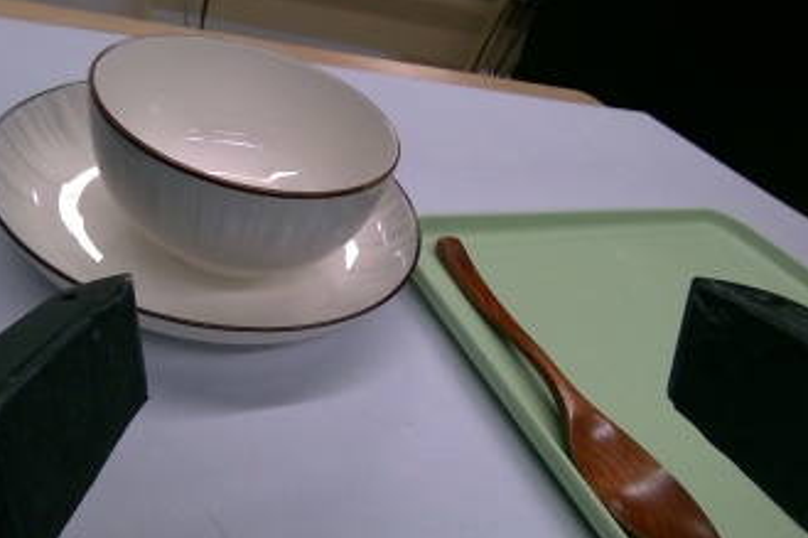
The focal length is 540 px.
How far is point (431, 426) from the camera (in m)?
0.209
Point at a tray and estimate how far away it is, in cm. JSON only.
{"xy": [588, 273], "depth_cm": 33.3}
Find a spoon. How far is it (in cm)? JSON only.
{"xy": [649, 502], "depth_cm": 19.8}
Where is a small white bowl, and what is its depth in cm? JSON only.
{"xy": [249, 148], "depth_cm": 24.6}
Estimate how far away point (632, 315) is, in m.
0.312
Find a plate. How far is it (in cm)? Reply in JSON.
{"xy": [50, 202], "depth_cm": 21.7}
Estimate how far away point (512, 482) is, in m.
0.201
